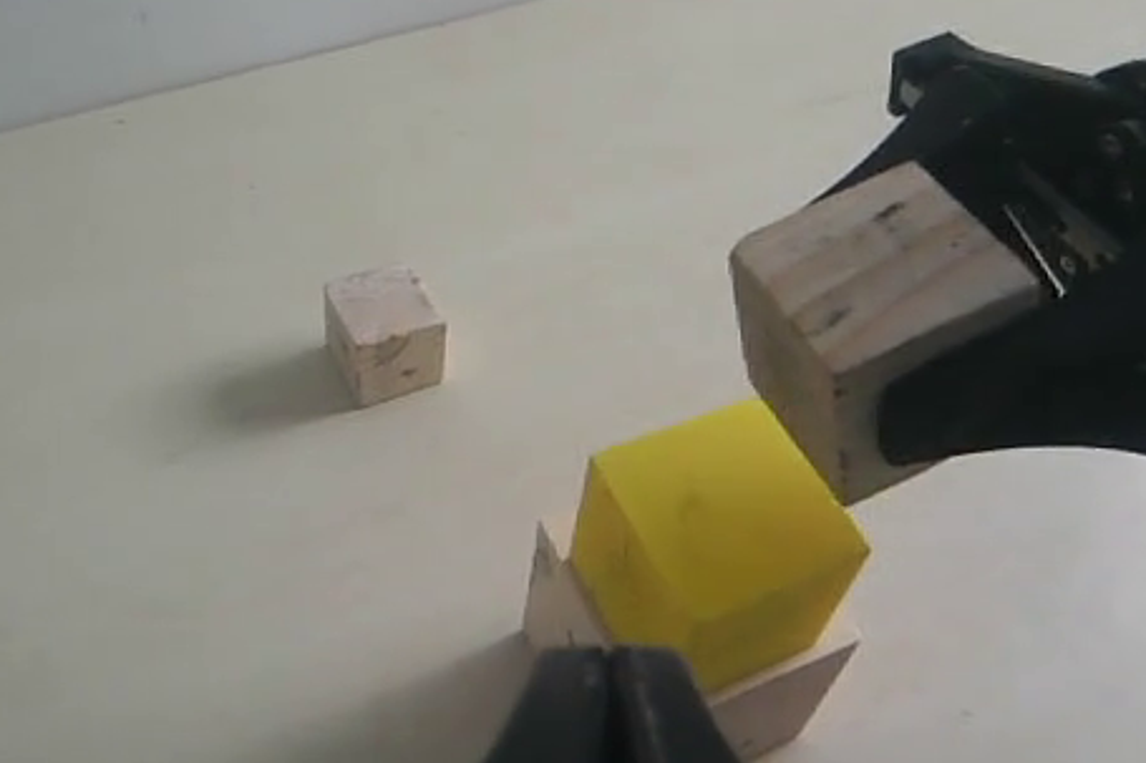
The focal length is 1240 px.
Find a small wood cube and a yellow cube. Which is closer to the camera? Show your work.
Small wood cube: at (386, 328), depth ≈ 50.4 cm
Yellow cube: at (716, 547), depth ≈ 34.2 cm
Depths: 34.2 < 50.4
Closer to the camera: yellow cube
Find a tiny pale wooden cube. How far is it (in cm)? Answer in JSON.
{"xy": [766, 711], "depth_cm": 41.4}
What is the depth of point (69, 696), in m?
0.438
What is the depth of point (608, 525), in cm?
35.8
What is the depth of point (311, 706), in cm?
44.6
